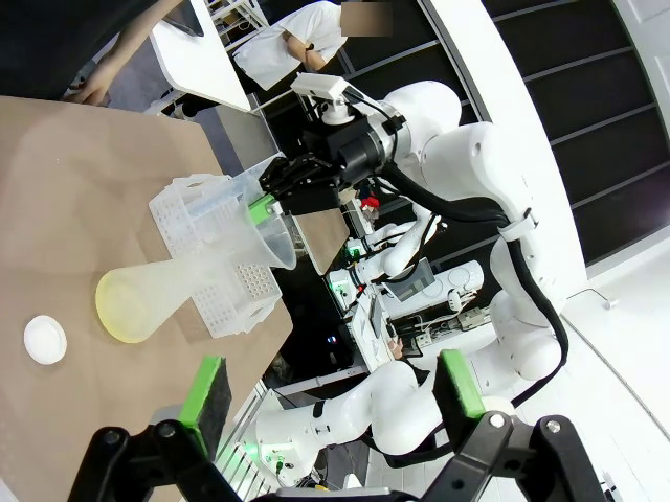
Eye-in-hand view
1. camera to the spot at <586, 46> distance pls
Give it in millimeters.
About 3441 mm from the camera.
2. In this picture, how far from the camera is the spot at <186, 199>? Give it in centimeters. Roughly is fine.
66 cm from the camera.
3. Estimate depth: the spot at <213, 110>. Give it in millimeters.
Estimated at 3294 mm.
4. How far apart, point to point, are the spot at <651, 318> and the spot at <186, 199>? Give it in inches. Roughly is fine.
My estimate is 175 in.
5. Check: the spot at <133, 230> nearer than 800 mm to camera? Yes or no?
Yes.
